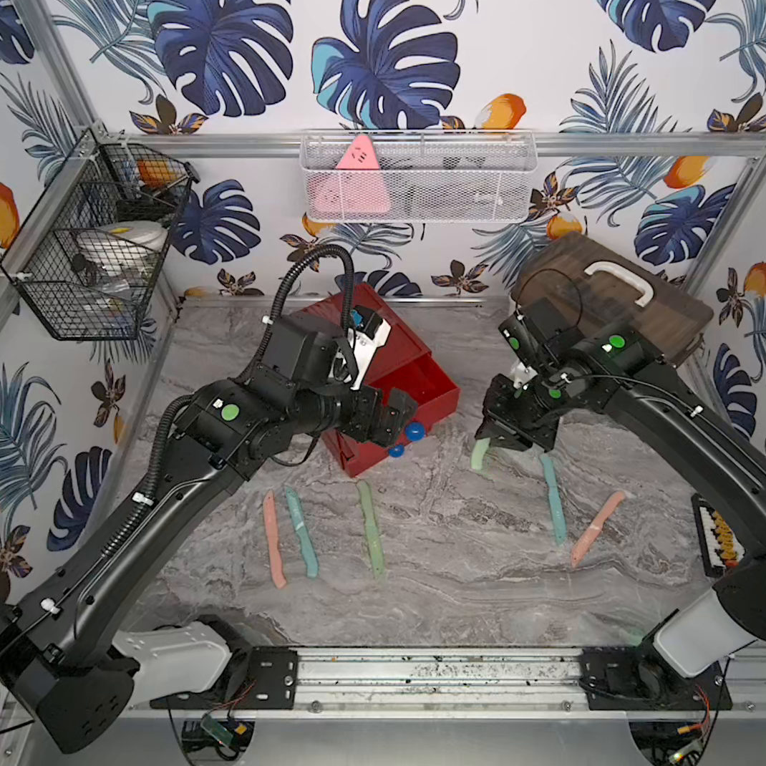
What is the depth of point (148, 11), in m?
0.801
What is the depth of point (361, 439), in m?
0.605
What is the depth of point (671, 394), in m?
0.494
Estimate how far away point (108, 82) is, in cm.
88.1
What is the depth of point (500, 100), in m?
0.909
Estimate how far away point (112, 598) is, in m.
0.409
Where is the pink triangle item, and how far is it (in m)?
(358, 186), 0.917 m
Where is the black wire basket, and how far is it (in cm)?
(89, 258), 83.0 cm
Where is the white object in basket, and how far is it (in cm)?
(129, 250), 82.0 cm
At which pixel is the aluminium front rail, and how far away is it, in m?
(333, 681), 0.773 m
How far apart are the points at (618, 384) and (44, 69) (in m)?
0.952
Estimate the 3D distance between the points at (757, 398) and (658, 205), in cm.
42.0
